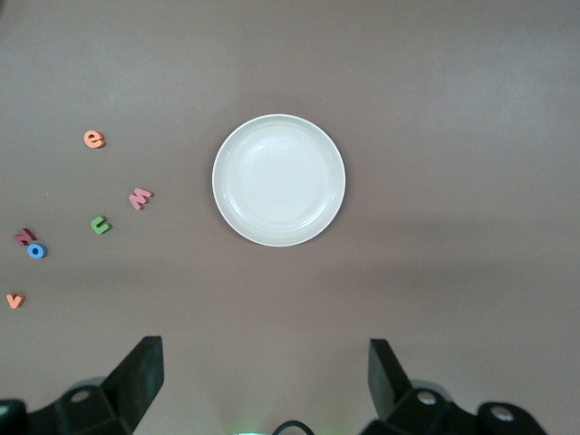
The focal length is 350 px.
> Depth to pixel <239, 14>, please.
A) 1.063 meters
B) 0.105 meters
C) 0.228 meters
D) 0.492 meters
D
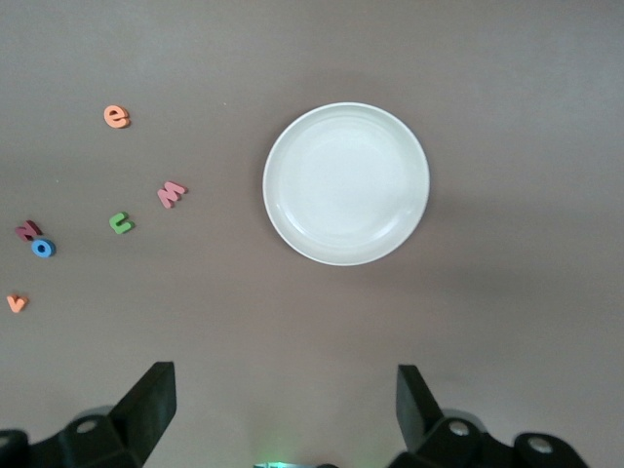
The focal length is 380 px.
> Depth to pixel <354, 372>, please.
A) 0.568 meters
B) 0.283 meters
A
